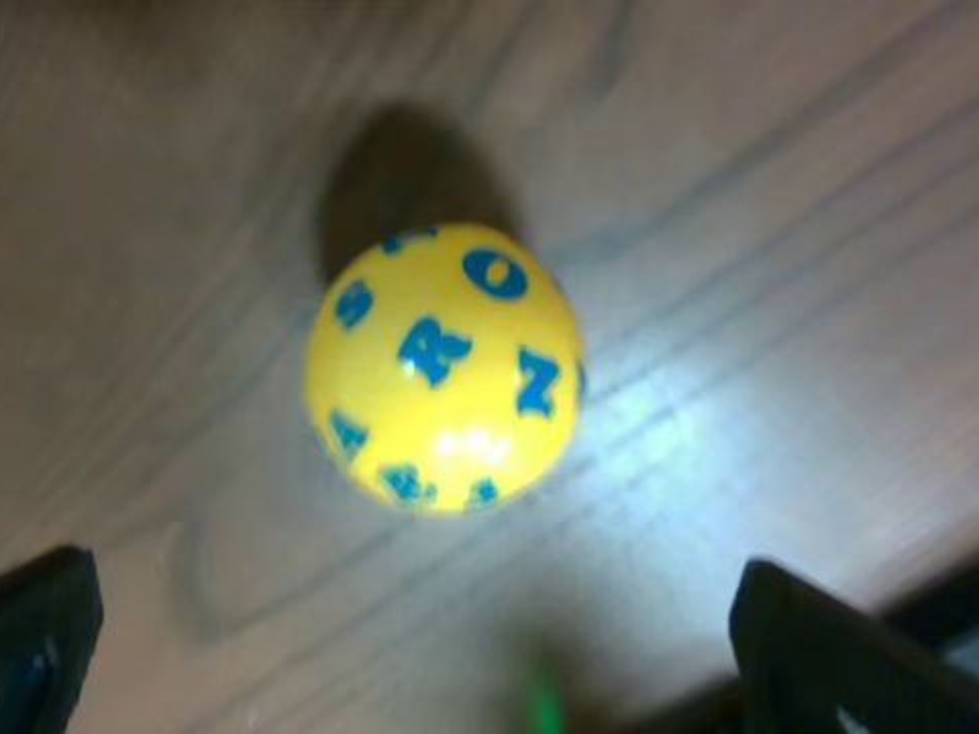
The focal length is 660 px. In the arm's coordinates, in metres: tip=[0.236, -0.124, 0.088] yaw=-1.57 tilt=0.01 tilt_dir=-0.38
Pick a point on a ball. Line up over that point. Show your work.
Ball: at (445, 345)
Where the gripper would land: (405, 456)
Gap right in the picture ≈ 0.008 m
Gap up in the picture ≈ 0.022 m
Picture right, in the arm's axes = (cos(yaw), sin(yaw)) = (cos(-1.57), sin(-1.57)) = (0.001, -1.000)
Picture up, in the arm's axes = (-sin(yaw), cos(yaw)) = (1.000, 0.001)
Move = gap right * picture right + gap up * picture up = 0.008 * (0.001, -1.000) + 0.022 * (1.000, 0.001) = (0.022, -0.008) m
Goal = tip + move = (0.236, -0.124) + (0.022, -0.008) = (0.258, -0.132) m
Distance to move = sqrt(0.022^2 + (-0.008)^2) = 0.023 m
Lined up before the move (within 0.02 m)? 0.023 >= 0.02, so no
